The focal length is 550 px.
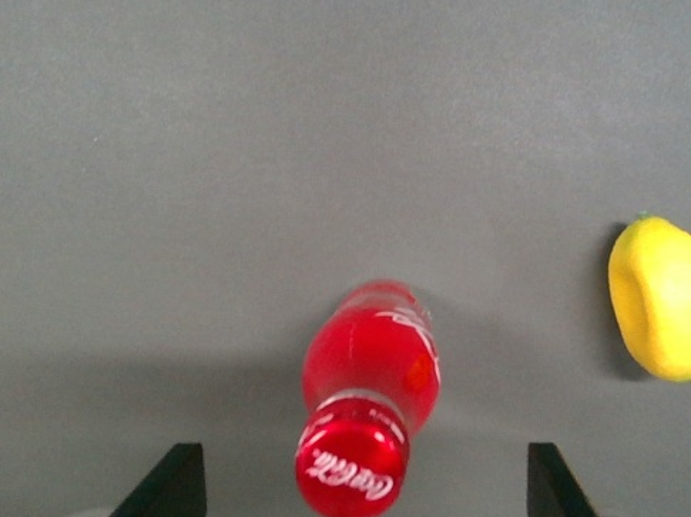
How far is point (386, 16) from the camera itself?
303 millimetres

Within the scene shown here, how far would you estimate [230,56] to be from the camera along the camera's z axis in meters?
0.31

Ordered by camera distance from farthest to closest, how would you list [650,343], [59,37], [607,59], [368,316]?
1. [59,37]
2. [607,59]
3. [650,343]
4. [368,316]

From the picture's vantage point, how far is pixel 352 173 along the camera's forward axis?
31.0 centimetres

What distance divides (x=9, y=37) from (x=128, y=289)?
0.505 ft

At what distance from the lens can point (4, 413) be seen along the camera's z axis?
33.5 centimetres

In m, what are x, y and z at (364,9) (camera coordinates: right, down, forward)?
(0.011, -0.138, 0.304)

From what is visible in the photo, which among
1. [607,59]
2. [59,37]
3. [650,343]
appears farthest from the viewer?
[59,37]

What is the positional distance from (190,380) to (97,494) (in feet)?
0.29

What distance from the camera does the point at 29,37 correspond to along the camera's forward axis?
32.0 centimetres

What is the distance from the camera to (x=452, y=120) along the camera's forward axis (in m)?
0.30

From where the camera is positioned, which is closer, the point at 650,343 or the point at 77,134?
the point at 650,343

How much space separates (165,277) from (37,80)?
0.13 meters

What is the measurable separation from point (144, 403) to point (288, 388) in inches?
3.33

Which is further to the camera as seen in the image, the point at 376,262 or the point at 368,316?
the point at 376,262

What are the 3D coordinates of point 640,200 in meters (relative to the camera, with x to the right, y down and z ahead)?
(0.167, -0.033, 0.298)

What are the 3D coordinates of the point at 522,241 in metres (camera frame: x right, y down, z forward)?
(0.100, -0.010, 0.305)

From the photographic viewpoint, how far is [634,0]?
0.955 feet

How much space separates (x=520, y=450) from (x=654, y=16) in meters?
0.26

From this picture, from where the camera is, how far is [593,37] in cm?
29.4

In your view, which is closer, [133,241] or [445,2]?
[445,2]

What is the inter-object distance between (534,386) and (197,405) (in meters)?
0.20

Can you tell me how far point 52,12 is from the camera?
1.045 feet
